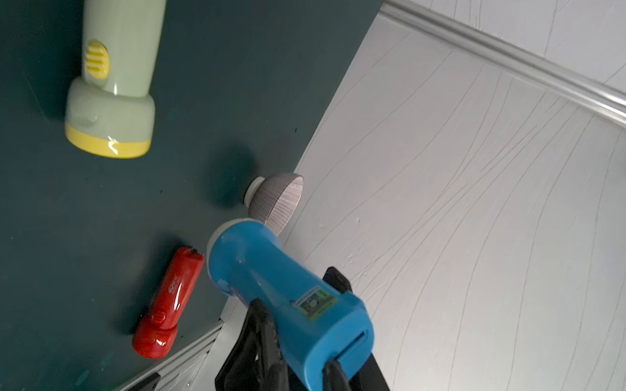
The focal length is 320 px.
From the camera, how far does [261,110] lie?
1.318 feet

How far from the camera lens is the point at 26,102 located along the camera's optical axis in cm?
17.0

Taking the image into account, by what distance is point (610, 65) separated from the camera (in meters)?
0.525

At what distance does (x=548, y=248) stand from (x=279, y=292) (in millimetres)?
629

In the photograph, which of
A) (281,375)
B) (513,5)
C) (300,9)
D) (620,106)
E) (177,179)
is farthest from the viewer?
(620,106)

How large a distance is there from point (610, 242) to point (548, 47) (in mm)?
343

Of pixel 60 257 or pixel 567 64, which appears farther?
pixel 567 64

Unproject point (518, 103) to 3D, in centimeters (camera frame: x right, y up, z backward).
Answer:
(39.5, 16.6, -62.7)

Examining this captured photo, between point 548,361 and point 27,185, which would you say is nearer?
point 27,185

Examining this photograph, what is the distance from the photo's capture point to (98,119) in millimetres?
174

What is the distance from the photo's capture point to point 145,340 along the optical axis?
1.202 feet

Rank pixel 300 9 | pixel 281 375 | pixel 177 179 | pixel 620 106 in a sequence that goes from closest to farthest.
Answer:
pixel 281 375, pixel 177 179, pixel 300 9, pixel 620 106

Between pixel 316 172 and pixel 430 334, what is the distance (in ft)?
1.237

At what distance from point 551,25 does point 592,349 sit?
0.525 metres

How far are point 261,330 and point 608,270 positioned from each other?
70.0cm

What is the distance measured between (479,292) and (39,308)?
0.651 m

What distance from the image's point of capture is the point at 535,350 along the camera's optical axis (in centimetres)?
58.8

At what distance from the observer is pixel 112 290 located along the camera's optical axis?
309 mm

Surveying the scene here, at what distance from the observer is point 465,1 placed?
575 millimetres

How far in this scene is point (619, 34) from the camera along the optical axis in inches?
18.46

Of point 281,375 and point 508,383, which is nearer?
point 281,375

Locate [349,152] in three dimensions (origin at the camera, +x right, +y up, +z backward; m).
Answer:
(0.075, 0.084, -0.679)

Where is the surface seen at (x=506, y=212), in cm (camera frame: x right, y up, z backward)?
(36.7, -3.0, -61.6)
